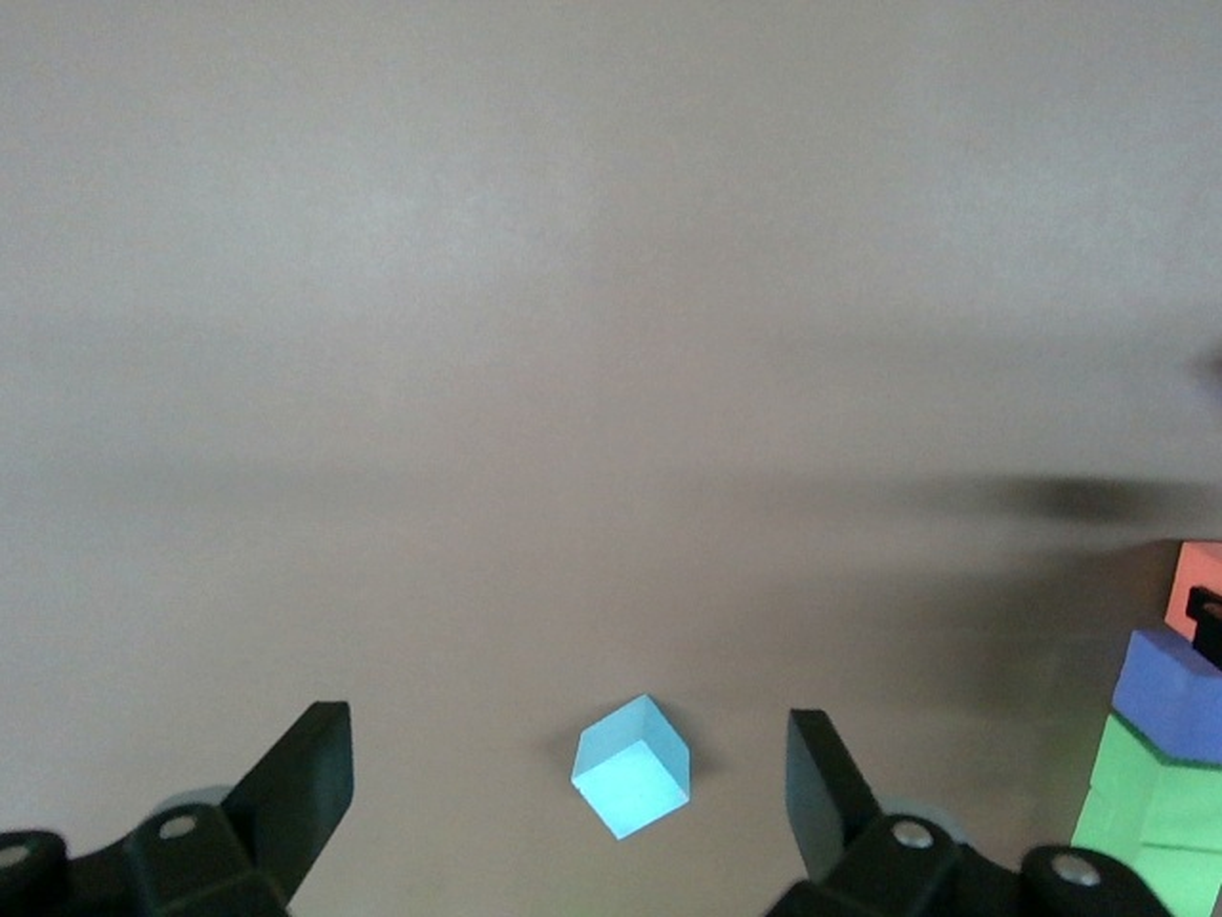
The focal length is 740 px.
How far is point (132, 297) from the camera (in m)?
0.51
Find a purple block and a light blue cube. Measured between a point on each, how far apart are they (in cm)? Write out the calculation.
Purple block: pixel (1169, 688), depth ≈ 47.9 cm
Light blue cube: pixel (634, 763), depth ≈ 50.8 cm
Offset in the image plane ≈ 35.4 cm
Depth offset = 50.8 − 47.9 = 2.9 cm
Total distance = √(offset in the image plane² + depth offset²) = √(35.4² + 2.9²) = 35.5 cm
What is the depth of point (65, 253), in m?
0.51
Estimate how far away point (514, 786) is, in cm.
58.8
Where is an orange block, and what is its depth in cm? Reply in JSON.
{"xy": [1194, 572], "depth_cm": 49.3}
